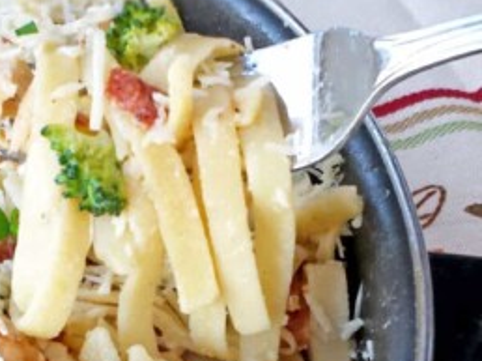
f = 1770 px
What would the broccoli floret near [88, 169] measure tip to tip? Answer: about 2 cm
I'd like the distance from the camera to the broccoli floret near [88, 169]. Answer: about 35 cm
